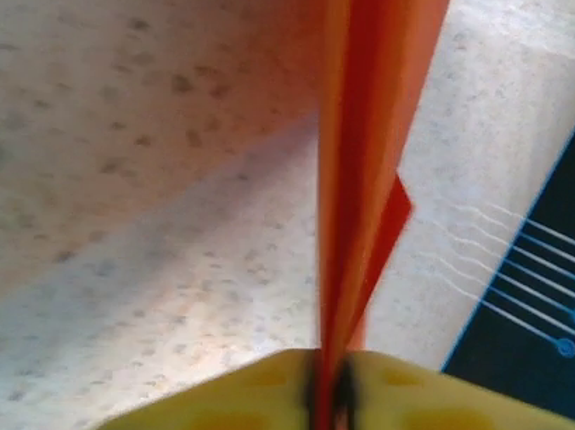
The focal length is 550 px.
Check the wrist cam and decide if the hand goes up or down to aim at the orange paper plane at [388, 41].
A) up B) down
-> A
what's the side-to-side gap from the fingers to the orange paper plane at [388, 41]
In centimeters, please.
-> 0.9 cm right
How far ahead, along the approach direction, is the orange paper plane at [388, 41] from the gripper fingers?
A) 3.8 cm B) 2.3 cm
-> B
